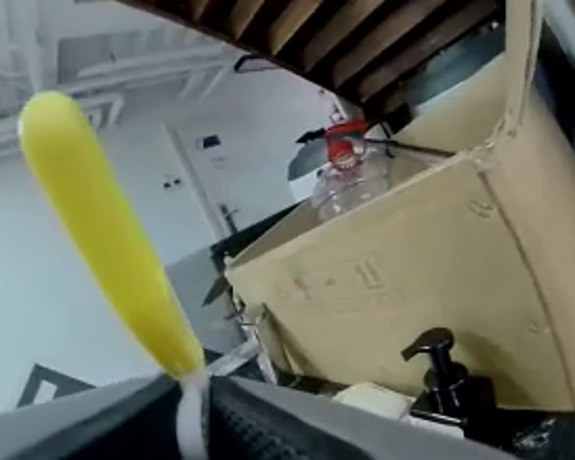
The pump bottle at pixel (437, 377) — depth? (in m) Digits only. 0.30
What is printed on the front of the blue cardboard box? The cardboard box is tan rather than blue, and it has faint markings on its side.
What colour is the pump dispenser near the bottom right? Black
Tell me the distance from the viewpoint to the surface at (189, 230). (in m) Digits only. 2.67
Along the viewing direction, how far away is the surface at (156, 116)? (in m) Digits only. 2.73
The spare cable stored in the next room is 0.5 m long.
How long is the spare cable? 0.5 m
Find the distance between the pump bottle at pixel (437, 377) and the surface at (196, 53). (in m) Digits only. 2.69
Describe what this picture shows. A tilted indoor view shows a long yellow rounded object in the foreground, an open box holding a clear bottle with a red top, a pump dispenser, and a slatted wooden structure overhead.
